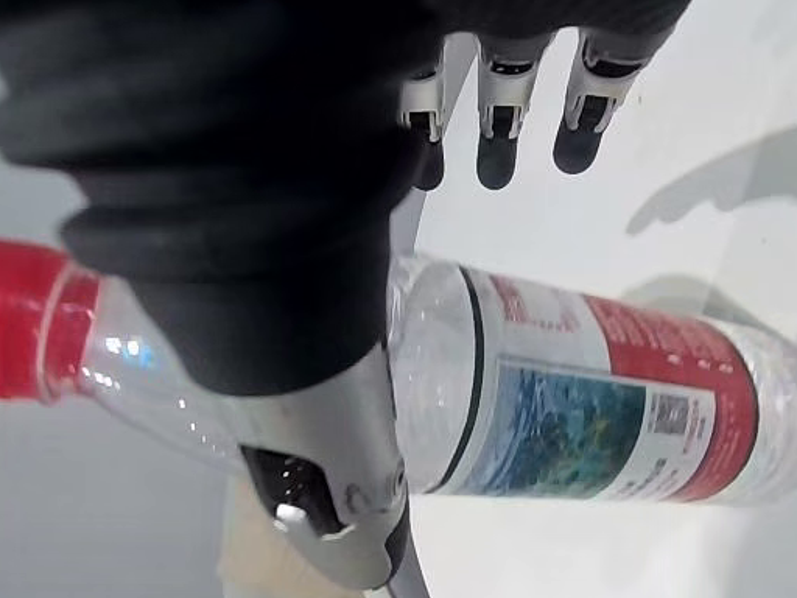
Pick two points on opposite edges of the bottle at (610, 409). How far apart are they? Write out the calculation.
Actual span ≈ 5.5 cm
Endpoints: (607, 499), (615, 303)
Span in the image = √((615 - 607)² + (499 - 303)²) = 196 px
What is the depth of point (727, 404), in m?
0.129
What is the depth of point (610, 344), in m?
0.124
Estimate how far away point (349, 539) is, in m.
0.080
